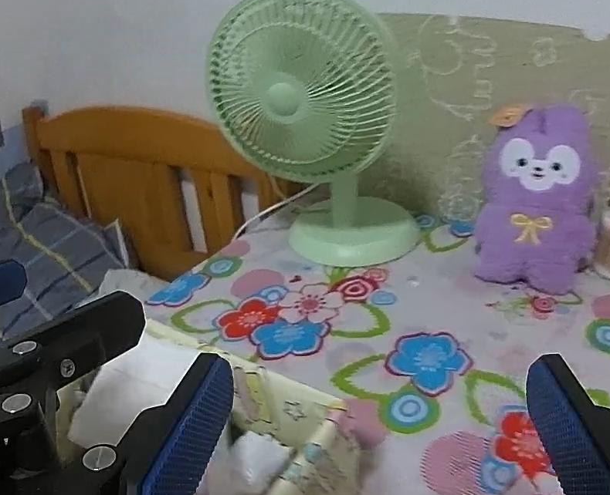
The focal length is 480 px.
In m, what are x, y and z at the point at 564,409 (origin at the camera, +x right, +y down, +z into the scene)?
(0.053, 0.035, 0.085)

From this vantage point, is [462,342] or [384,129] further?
[384,129]

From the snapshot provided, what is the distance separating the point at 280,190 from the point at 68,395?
515 mm

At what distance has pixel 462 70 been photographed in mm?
558

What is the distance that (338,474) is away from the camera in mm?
253

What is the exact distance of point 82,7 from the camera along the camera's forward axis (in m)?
0.924

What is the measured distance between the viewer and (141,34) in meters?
0.845

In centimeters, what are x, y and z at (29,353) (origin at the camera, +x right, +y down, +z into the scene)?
(-6.8, 2.5, 10.0)

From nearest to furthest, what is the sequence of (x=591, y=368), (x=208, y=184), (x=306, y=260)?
(x=591, y=368) < (x=306, y=260) < (x=208, y=184)

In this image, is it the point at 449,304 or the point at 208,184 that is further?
the point at 208,184

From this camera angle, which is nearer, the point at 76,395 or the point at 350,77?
the point at 76,395

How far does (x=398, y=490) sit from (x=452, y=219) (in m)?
0.440

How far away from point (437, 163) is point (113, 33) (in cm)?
74.2

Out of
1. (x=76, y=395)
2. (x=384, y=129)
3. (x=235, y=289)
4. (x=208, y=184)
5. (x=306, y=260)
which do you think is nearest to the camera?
(x=76, y=395)

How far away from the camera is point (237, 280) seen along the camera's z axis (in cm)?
55.9

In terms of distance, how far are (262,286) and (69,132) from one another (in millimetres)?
844

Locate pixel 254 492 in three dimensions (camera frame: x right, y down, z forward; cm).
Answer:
(-3.4, 14.2, 25.2)

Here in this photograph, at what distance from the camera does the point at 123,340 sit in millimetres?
135

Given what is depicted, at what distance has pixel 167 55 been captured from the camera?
0.830 m

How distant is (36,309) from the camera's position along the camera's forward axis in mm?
855

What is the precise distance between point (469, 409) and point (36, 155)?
1.334 meters

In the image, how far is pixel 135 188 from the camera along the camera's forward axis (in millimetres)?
1006

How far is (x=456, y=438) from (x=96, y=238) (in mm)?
925
